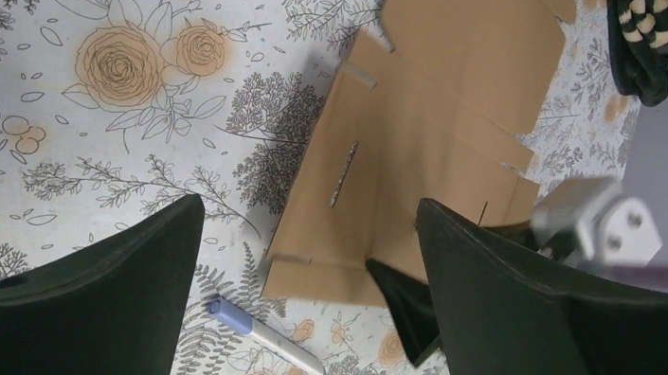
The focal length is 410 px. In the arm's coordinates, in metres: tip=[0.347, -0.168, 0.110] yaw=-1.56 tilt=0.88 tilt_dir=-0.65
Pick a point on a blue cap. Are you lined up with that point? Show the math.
Blue cap: at (225, 311)
Spot straight below the gripper: (205, 153)
Error right in the image ≈ 0.003 m
Error up in the image ≈ -0.098 m
Image right, in the arm's axes = (cos(yaw), sin(yaw)) = (cos(-1.56), sin(-1.56)) = (0.011, -1.000)
Image up, in the arm's axes = (-sin(yaw), cos(yaw)) = (1.000, 0.011)
Move = error right · image right + error up · image up = 0.003 · (0.011, -1.000) + (-0.098) · (1.000, 0.011) = (-0.098, -0.004) m
New position = tip + move = (0.347, -0.168) + (-0.098, -0.004) = (0.249, -0.172) m
Distance to move = √((-0.098)² + (-0.004)²) = 0.098 m
Lined up (within 0.02 m)? 0.098 ≥ 0.02, so no
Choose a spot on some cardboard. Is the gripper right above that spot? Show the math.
Cardboard: at (434, 100)
Spot straight below the gripper: (205, 153)
Error right in the image ≈ 0.193 m
Error up in the image ≈ 0.020 m
Image right, in the arm's axes = (cos(yaw), sin(yaw)) = (cos(-1.56), sin(-1.56)) = (0.011, -1.000)
Image up, in the arm's axes = (-sin(yaw), cos(yaw)) = (1.000, 0.011)
Move = error right · image right + error up · image up = 0.193 · (0.011, -1.000) + 0.020 · (1.000, 0.011) = (0.022, -0.193) m
New position = tip + move = (0.347, -0.168) + (0.022, -0.193) = (0.369, -0.361) m
Distance to move = √(0.022² + (-0.193)²) = 0.194 m
Lined up (within 0.02 m)? 0.194 ≥ 0.02, so no
